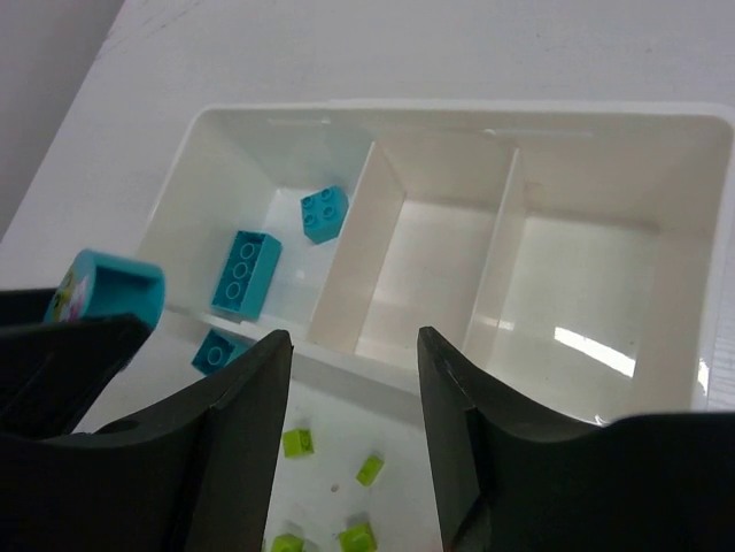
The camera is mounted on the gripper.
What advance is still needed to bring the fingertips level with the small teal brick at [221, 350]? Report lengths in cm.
That'd be 9 cm.
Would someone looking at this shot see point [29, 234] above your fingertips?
Yes.
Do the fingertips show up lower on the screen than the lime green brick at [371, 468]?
No.
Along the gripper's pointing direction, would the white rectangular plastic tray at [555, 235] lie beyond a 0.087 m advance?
Yes.
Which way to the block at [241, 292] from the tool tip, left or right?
Looks like left.
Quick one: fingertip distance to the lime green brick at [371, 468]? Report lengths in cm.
I estimate 15 cm.
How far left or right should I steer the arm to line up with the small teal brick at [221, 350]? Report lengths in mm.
102 mm to the left.
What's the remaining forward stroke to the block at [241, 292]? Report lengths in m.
Approximately 0.13 m.
